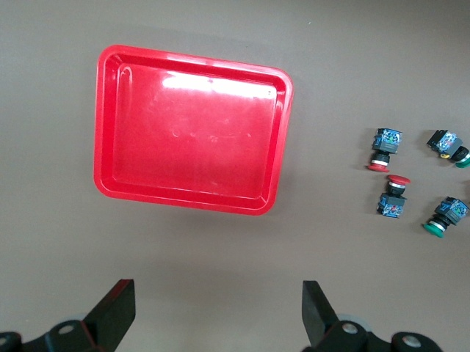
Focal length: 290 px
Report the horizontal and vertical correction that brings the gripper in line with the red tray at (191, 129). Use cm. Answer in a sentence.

7.5 cm to the left and 12.2 cm up should do it.

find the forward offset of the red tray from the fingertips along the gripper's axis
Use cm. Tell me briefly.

Something like 37.1 cm.

